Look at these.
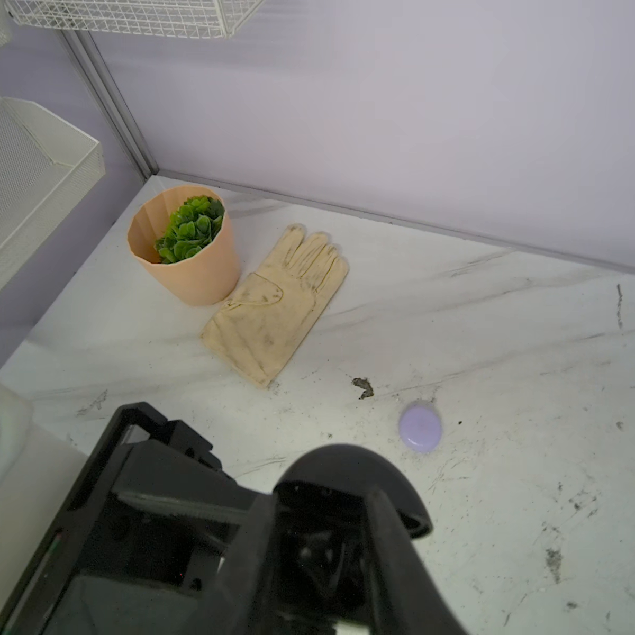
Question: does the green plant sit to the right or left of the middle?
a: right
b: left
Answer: b

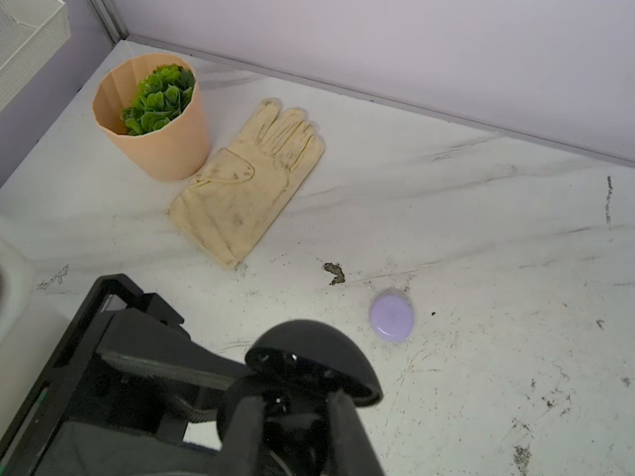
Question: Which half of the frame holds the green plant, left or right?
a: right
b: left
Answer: b

